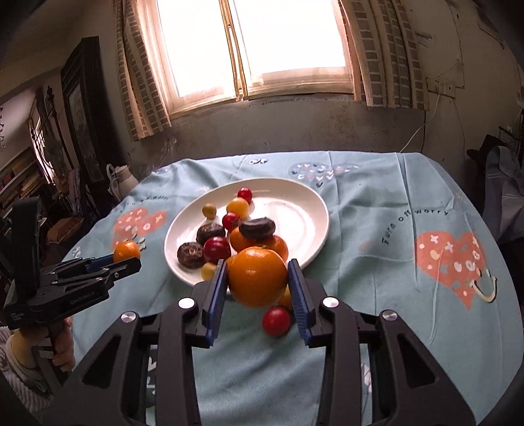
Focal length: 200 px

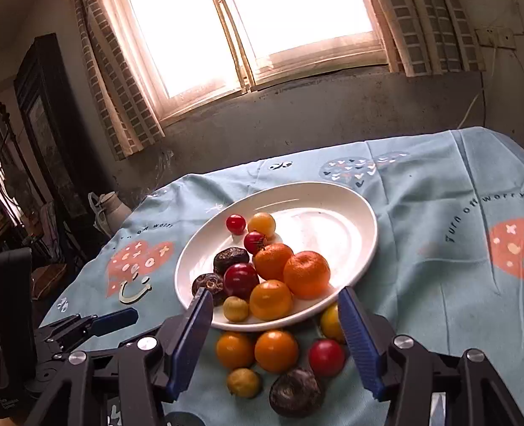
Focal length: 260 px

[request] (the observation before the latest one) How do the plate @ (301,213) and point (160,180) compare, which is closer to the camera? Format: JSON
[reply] {"estimate": "plate @ (301,213)"}
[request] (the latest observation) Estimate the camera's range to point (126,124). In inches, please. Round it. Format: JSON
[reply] {"estimate_in": 42}
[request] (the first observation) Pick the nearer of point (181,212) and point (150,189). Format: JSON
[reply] {"estimate": "point (181,212)"}
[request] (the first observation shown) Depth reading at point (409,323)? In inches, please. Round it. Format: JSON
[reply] {"estimate_in": 6}
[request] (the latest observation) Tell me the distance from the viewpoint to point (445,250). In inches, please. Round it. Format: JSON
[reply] {"estimate_in": 8}
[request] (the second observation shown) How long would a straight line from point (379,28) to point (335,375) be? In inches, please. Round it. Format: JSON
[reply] {"estimate_in": 36}
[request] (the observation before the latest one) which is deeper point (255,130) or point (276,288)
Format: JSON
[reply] {"estimate": "point (255,130)"}
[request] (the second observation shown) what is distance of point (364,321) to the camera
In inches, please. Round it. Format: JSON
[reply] {"estimate_in": 3}
